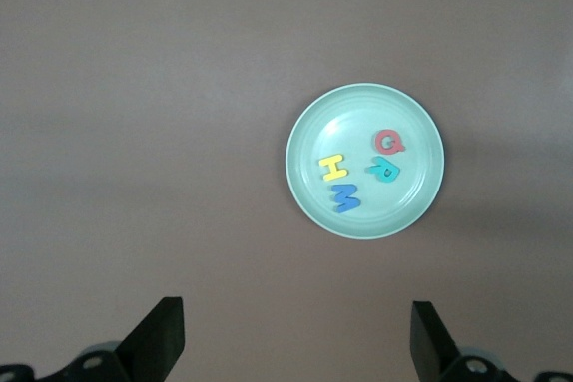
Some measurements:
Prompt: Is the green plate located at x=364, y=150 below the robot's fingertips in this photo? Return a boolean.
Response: False.

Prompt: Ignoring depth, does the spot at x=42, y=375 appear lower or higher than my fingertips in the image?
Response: Lower.

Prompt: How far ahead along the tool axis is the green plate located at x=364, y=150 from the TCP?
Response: Approx. 35.0 centimeters.

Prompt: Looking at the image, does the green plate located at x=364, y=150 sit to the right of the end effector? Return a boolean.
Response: True

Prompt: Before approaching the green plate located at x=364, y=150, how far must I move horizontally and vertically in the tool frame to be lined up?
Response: 6.5 centimeters right and 6.3 centimeters up.

